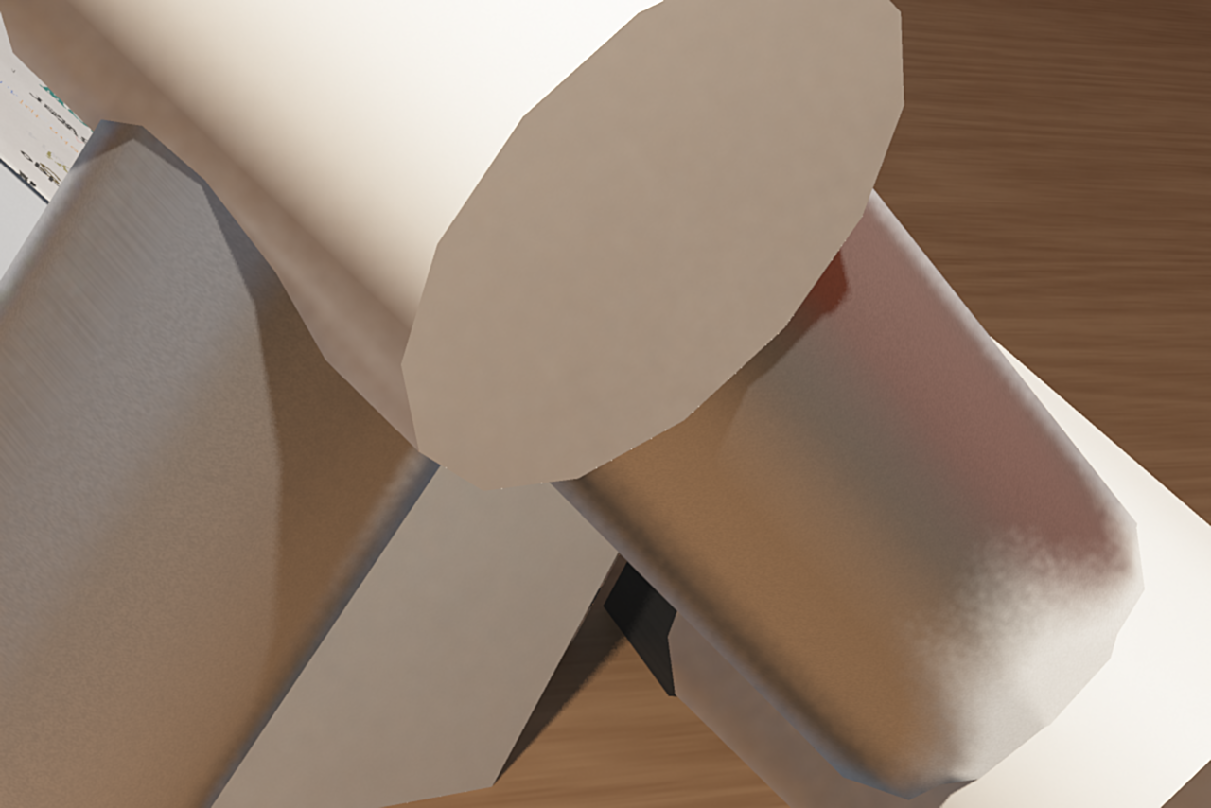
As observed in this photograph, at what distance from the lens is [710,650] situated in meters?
0.83

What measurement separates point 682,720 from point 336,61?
2.499ft

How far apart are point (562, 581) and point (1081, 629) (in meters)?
0.45

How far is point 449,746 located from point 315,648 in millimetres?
556

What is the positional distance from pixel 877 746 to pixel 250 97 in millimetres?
223

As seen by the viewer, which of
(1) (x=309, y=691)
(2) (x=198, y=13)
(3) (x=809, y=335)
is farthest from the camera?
(1) (x=309, y=691)

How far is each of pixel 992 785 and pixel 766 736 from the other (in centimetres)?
5.9

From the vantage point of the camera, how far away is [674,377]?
66.5cm

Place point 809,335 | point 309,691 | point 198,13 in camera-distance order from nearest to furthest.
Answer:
point 198,13
point 809,335
point 309,691

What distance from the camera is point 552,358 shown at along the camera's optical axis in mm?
636

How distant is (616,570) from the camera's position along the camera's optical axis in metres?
1.42

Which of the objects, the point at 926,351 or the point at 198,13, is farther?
the point at 926,351

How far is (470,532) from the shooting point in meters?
1.16

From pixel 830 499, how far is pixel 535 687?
1.769 feet

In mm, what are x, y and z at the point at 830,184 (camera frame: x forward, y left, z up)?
(659, -36, 35)

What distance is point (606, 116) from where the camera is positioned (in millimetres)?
604

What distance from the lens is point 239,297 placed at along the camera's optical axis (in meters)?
0.64

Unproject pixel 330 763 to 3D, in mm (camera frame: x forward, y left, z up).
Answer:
(1192, 81, -105)

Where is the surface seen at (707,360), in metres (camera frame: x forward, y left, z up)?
(0.668, -0.017, 0.007)

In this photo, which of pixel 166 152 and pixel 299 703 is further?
pixel 299 703

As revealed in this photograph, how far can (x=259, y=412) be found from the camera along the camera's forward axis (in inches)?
25.24

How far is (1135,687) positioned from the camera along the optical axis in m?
0.78

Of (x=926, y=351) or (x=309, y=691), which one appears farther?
(x=309, y=691)
